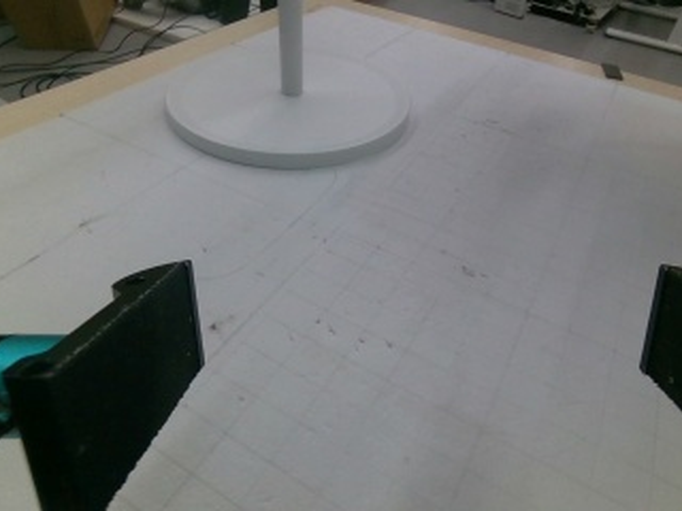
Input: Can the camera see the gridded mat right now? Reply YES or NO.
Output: YES.
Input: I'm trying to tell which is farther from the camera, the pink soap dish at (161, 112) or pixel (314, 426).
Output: I can't see the pink soap dish here.
